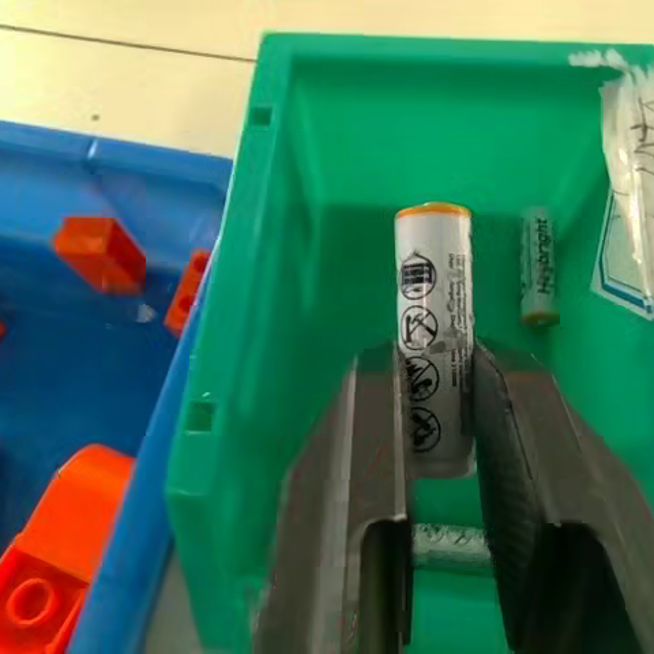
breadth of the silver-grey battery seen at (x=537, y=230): 0.013 metres
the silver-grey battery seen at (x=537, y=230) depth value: 0.213 metres
